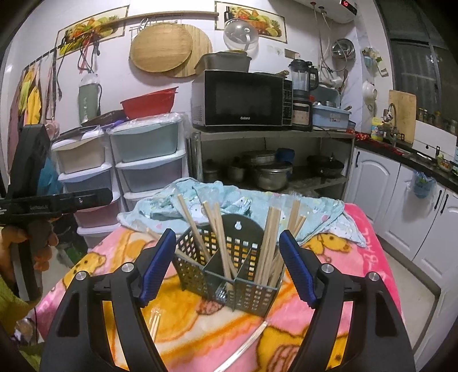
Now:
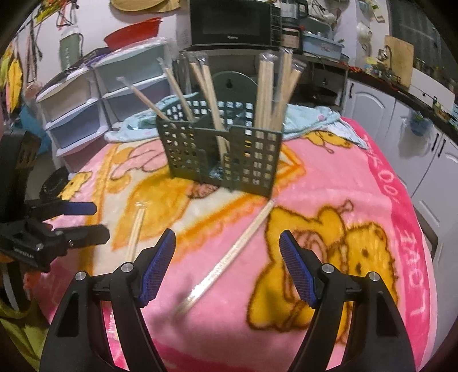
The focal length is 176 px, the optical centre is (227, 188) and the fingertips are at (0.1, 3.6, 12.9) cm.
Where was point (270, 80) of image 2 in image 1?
[275, 228]
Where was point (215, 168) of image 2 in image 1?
[220, 289]
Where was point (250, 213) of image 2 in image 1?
[246, 331]
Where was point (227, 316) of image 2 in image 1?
out of view
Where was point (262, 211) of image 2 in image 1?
[256, 330]
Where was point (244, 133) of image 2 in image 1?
[246, 285]
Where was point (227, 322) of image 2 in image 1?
out of view
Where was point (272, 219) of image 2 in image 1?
[264, 336]
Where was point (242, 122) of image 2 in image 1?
[246, 268]
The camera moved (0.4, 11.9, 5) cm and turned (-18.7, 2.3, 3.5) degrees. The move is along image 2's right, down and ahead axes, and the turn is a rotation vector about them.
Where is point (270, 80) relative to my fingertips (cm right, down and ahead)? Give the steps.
Match in image 1: (275, 228)
Lens distortion: too large to triangulate
Estimated depth ≈ 20.2 cm
Right of the camera ≈ 5.8 cm
Down from the camera ≈ -14.6 cm
Offset = (right, down, depth) − fingertips = (5.8, -14.6, 20.2) − (0.1, 3.6, 12.9) = (5.7, -18.2, 7.3) cm
Between the fingers? no
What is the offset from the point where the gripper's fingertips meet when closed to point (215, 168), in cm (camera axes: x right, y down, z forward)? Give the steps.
Match in image 1: (220, 289)
Lens distortion: too large to triangulate
Estimated depth ≈ 26.7 cm
Right of the camera ≈ -1.9 cm
Down from the camera ≈ -2.9 cm
Offset = (right, down, depth) − fingertips = (-1.9, -2.9, 26.7) − (0.1, 3.6, 12.9) = (-2.0, -6.5, 13.8) cm
Between the fingers? no
